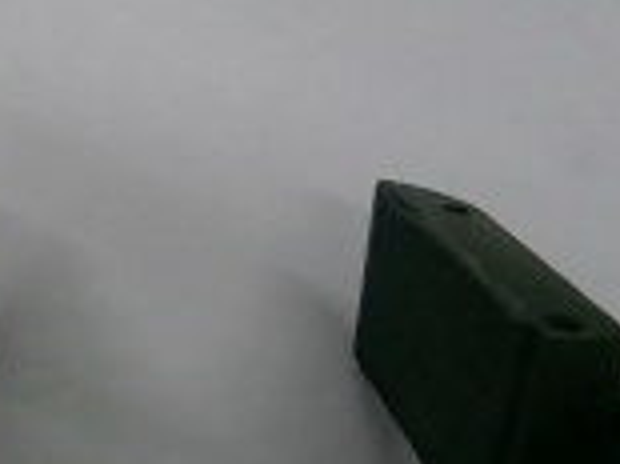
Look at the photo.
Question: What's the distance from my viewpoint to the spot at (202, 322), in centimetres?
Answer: Roughly 11.6 centimetres

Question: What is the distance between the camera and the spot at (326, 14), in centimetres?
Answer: Roughly 14.6 centimetres

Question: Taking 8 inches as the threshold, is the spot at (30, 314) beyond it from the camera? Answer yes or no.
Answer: No

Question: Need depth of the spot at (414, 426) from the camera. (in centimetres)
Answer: Roughly 9.1 centimetres

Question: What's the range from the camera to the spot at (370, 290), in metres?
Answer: Roughly 0.100 metres

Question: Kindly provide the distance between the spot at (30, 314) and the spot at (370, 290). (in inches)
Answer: Roughly 1.8 inches

